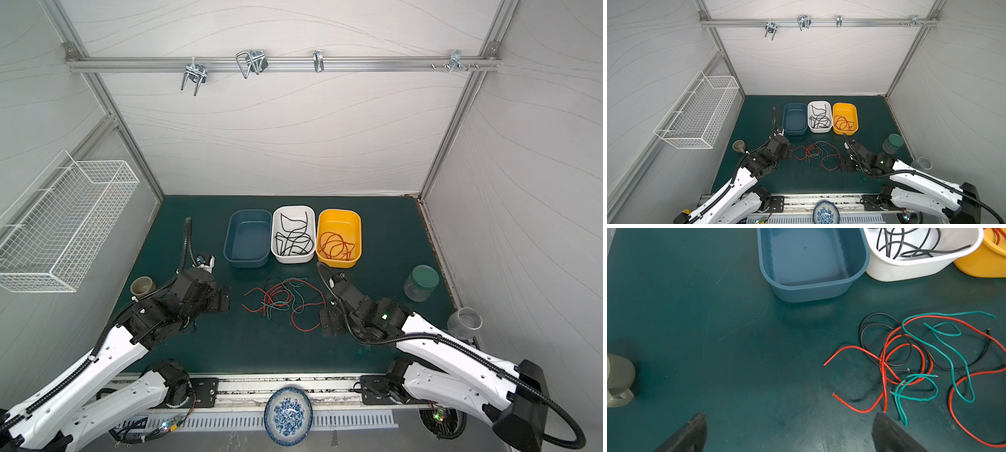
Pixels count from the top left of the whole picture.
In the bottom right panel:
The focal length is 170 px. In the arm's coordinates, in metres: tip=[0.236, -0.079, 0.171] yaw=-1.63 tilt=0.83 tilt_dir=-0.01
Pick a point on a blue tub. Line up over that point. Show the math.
Blue tub: pixel (810, 291)
Going straight down, the gripper lands at: (792, 407)
Gap right in the image ~ 0.031 m
Gap up in the image ~ 0.151 m
Image right, in the arm's axes = (cos(yaw), sin(yaw)) = (cos(-1.63), sin(-1.63)) = (-0.059, -0.998)
Image up, in the arm's axes = (-sin(yaw), cos(yaw)) = (0.998, -0.059)
Move = gap right * image right + gap up * image up = 0.031 * (-0.059, -0.998) + 0.151 * (0.998, -0.059) = (0.149, -0.040) m
Goal = tip + move = (0.236, -0.079) + (0.149, -0.040) = (0.385, -0.119) m
Length of the move = sqrt(0.149**2 + (-0.040)**2) = 0.154 m
Lined up before the move (within 0.02 m)? 0.154 >= 0.02, so no
